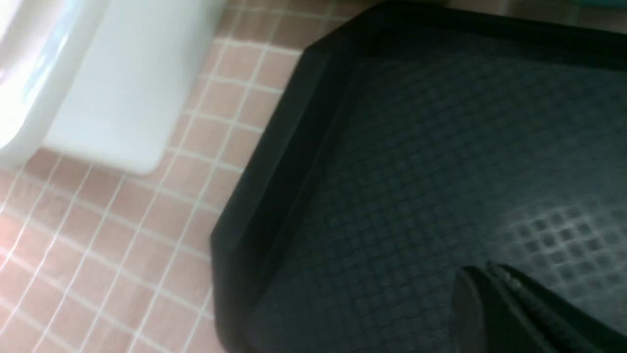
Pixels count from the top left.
Operator: How far is pixel (233, 231) from where the picture was taken?
Robot: 33.4 cm
Operator: Camera-to-pixel (320, 32) range?
Robot: 40.2 cm
Operator: What's the depth of pixel (140, 326) in this frame?
Robot: 37.2 cm
Operator: How far does pixel (465, 223) lie from the point of view of this shot?
Robot: 30.2 cm
Operator: depth from camera for pixel (38, 135)
Robot: 28.7 cm
